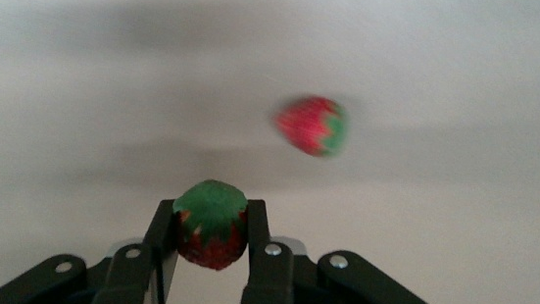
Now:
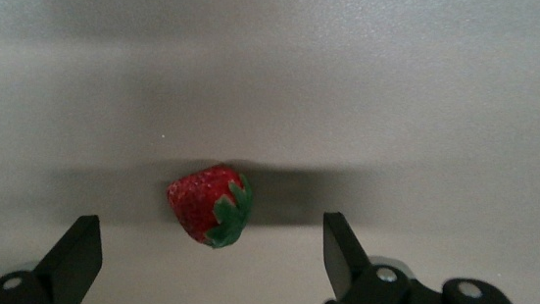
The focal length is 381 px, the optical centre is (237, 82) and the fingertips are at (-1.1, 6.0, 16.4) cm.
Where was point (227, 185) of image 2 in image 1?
[325, 108]
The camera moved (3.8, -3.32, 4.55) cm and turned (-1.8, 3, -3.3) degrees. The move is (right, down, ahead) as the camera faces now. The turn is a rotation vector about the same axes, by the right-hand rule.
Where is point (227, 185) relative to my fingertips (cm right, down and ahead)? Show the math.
Same point in image 1: (325, 108)
Lens distortion: small
Corrected for the turn = (325, 108) rotated by (1.8, -3, 3.3) degrees = (303, 100)
Shift in y = 100 - 185 = -85 px
Pixels from centre = 100 - 82 = 18 px
Depth = (focal length × move down - pixels from centre × move ahead) / shift = (381 × (-3.32) - 18 × 4.55) / (-85) = (-1264.92 - 81.9) / (-85) = -1346.82 / (-85) = 15.8 cm
Right of the camera = (x - centre x) × depth / focal length = (227 - 237) × 15.8 / 381 = -0.4 cm
Down from the camera = (y - centre y) × depth / focal length = (185 - 82) × 15.8 / 381 = 4.3 cm
Offset = (right, down, depth) - fingertips = (-0.4, 4.3, 15.8) - (-1.1, 6.0, 16.4) = (0.7, -1.7, -0.6) cm
Is that point where the fingertips would close? maybe
